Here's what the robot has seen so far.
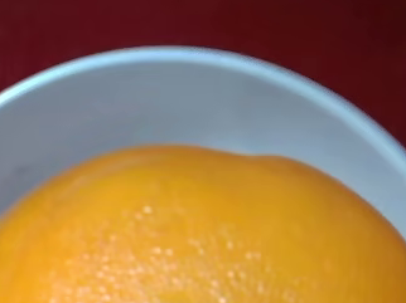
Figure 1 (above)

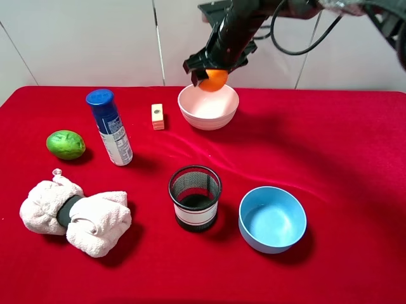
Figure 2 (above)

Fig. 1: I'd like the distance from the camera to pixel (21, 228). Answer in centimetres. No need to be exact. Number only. 9
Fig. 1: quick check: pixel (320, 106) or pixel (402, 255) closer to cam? pixel (402, 255)
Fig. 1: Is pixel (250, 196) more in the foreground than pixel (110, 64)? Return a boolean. true
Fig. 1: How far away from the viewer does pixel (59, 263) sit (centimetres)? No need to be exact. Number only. 8
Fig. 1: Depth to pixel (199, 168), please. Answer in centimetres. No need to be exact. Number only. 9
